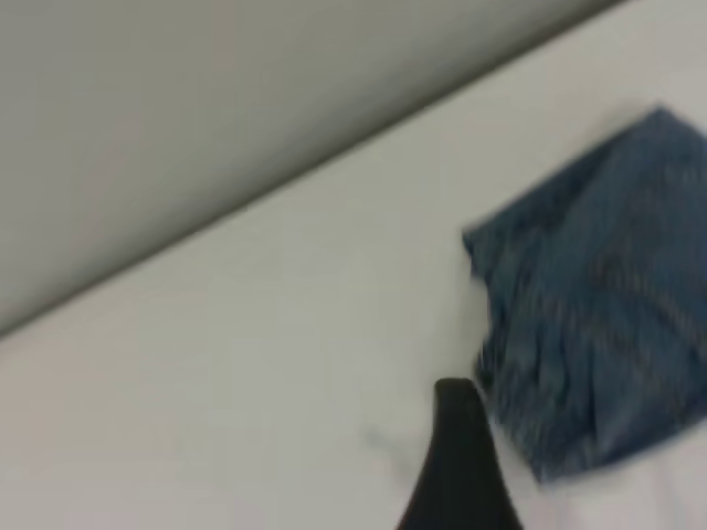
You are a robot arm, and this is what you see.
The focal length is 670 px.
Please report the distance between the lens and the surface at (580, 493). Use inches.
19.0 inches
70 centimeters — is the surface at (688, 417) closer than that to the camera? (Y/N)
Y
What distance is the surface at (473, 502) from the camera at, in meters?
0.086 meters
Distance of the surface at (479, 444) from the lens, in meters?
0.101 meters
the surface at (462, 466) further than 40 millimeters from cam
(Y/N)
Y
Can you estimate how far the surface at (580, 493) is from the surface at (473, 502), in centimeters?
44.0 centimeters
